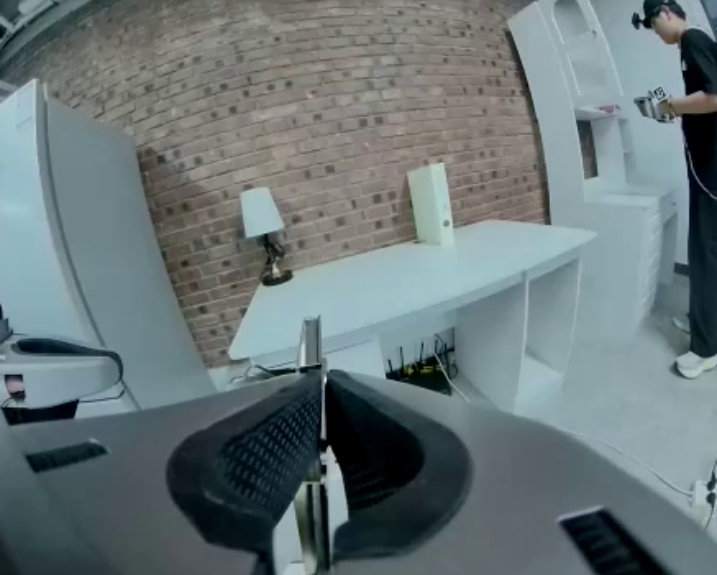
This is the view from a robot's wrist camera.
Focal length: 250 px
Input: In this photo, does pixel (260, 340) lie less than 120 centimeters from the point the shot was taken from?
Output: yes
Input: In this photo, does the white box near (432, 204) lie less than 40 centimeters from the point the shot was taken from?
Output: no
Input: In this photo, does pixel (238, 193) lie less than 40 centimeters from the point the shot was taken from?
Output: no
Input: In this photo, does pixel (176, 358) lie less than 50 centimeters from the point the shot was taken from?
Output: no
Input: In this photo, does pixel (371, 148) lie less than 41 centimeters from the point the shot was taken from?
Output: no
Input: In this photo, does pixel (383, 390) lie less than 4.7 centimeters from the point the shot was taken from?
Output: no
